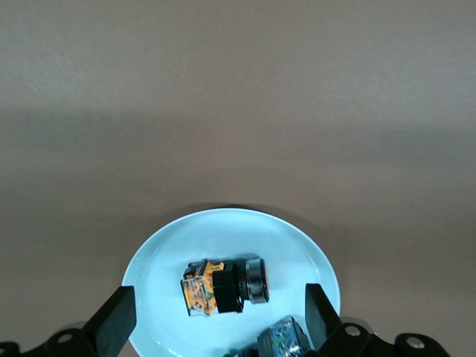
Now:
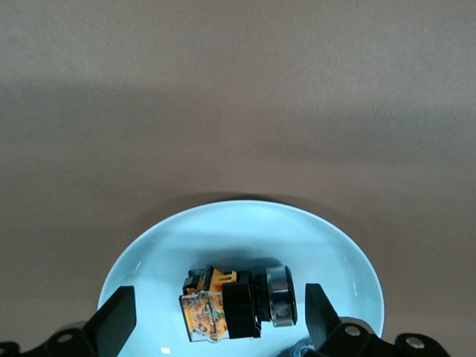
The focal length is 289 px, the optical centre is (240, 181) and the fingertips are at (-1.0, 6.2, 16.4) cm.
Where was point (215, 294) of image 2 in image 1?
[207, 278]
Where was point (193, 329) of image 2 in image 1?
[191, 306]
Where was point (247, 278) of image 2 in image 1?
[231, 267]
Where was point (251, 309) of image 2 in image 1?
[234, 290]
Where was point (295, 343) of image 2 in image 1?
[274, 322]
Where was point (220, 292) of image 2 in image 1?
[210, 277]
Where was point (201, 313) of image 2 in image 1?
[197, 293]
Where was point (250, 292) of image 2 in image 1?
[233, 277]
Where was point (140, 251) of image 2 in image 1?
[152, 248]
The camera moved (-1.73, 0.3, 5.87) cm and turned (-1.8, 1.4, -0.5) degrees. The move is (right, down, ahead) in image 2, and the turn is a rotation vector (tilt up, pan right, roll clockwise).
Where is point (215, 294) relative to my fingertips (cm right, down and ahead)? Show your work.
Match in image 1: (207, 278)
Lens distortion: small
Corrected for the turn = (207, 278) rotated by (1.8, -1.4, 0.5) degrees = (199, 268)
Disparity in y = 268 - 294 = -26 px
Pixels from centre = 268 - 181 = 87 px
Depth = (focal length × move down - pixels from centre × move ahead) / disparity = (289 × 0.3 - 87 × 5.87) / (-26) = (86.7 - 510.69) / (-26) = -423.99 / (-26) = 16.3 cm
Right of the camera = (x - centre x) × depth / focal length = (215 - 240) × 16.3 / 289 = -1.4 cm
Down from the camera = (y - centre y) × depth / focal length = (294 - 181) × 16.3 / 289 = 6.4 cm
Offset = (right, down, depth) - fingertips = (-1.4, 6.4, 16.3) - (-1.0, 6.2, 16.4) = (-0.4, 0.2, -0.1) cm
Would closing now pinch that exact spot? yes
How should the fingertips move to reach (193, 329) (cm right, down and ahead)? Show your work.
Match in image 1: (191, 306)
Lens distortion: small
Corrected for the turn = (191, 306) rotated by (1.8, -1.4, 0.5) degrees = (183, 295)
Disparity in y = 295 - 329 = -34 px
Pixels from centre = 295 - 181 = 114 px
Depth = (focal length × move down - pixels from centre × move ahead) / disparity = (289 × 0.3 - 114 × 5.87) / (-34) = (86.7 - 669.18) / (-34) = -582.48 / (-34) = 17.1 cm
Right of the camera = (x - centre x) × depth / focal length = (193 - 240) × 17.1 / 289 = -2.8 cm
Down from the camera = (y - centre y) × depth / focal length = (329 - 181) × 17.1 / 289 = 8.8 cm
Offset = (right, down, depth) - fingertips = (-2.8, 8.8, 17.1) - (-1.0, 6.2, 16.4) = (-1.8, 2.6, 0.7) cm
Would closing now pinch that exact spot? no
